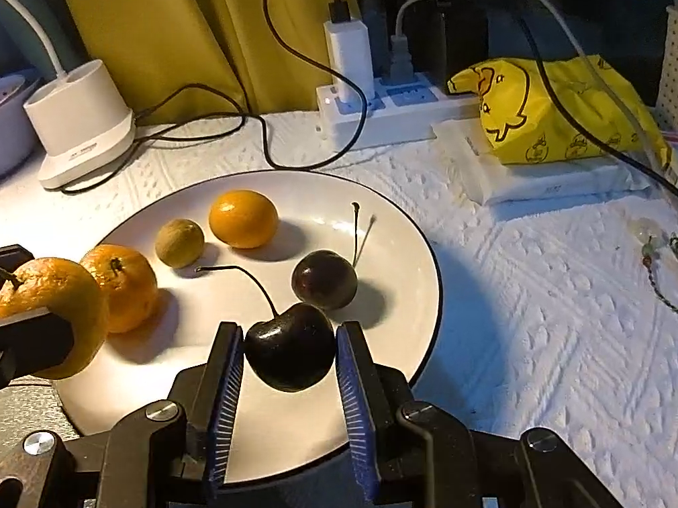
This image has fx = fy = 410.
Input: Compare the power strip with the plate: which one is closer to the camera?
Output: the plate
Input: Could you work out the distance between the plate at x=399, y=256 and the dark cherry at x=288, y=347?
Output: 9.0 cm
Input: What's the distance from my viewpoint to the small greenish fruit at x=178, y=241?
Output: 21.2 cm
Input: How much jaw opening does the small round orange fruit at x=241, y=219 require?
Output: 3.7 cm
